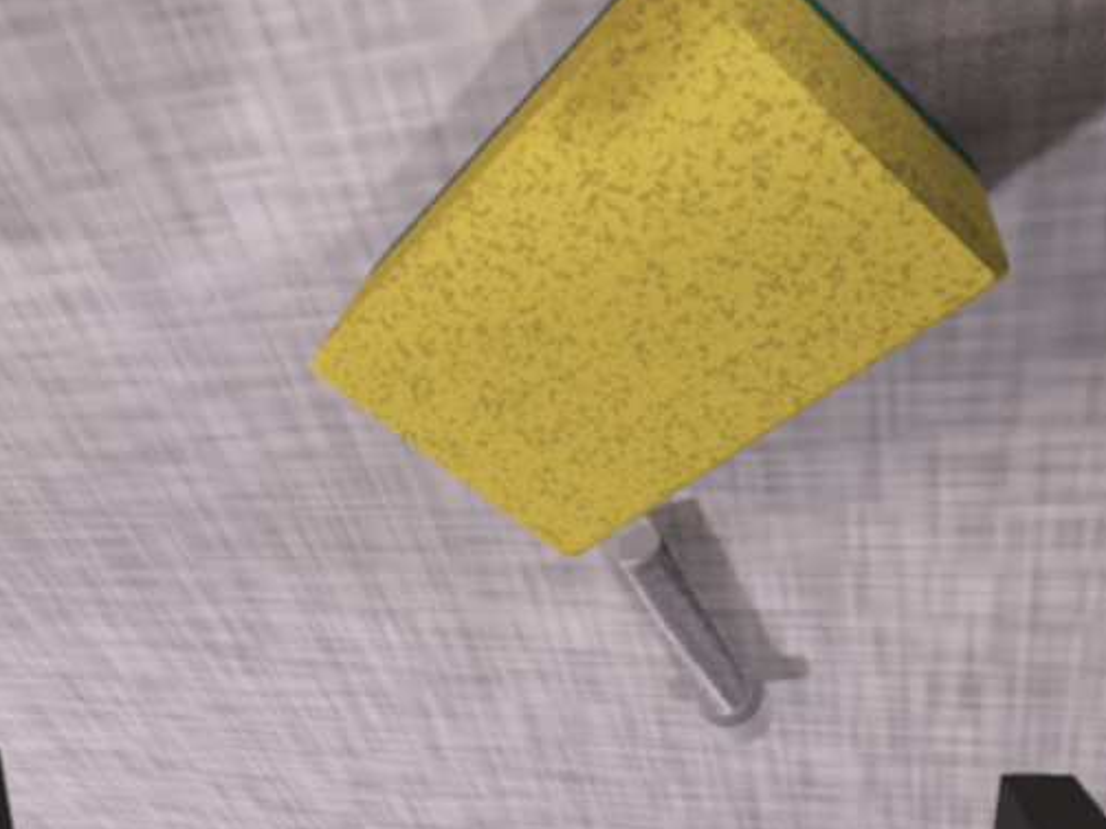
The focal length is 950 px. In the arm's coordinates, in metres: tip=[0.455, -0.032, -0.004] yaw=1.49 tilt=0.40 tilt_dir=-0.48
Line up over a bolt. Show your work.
Bolt: at (698, 640)
Going straight down, the gripper lands at: (595, 405)
Gap right in the picture ≈ 0.018 m
Gap up in the picture ≈ -0.078 m
Picture right, in the arm's axes = (cos(yaw), sin(yaw)) = (cos(1.49), sin(1.49)) = (0.081, 0.997)
Picture up, in the arm's axes = (-sin(yaw), cos(yaw)) = (-0.997, 0.081)
Move = gap right × picture right + gap up × picture up = 0.018 × (0.081, 0.997) + (-0.078) × (-0.997, 0.081) = (0.079, 0.012) m
New position = tip + move = (0.455, -0.032) + (0.079, 0.012) = (0.534, -0.020) m
Length of the move = √(0.079² + 0.012²) = 0.080 m
Lined up to begin with (within 0.02 m)? 0.080 ≥ 0.02, so no
